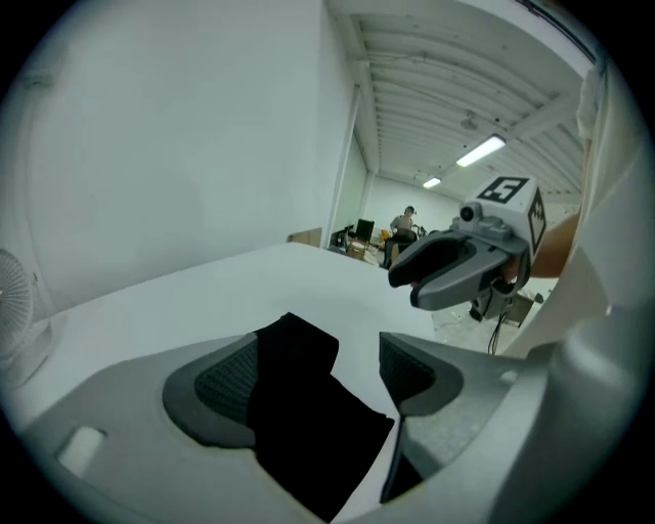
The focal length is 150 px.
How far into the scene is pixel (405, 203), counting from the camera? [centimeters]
419 cm
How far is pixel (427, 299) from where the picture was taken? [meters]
0.11 m
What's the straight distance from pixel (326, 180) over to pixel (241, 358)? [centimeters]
153 cm
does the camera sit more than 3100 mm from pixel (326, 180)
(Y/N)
N
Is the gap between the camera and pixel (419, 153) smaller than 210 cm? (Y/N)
N
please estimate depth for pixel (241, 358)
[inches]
2 in
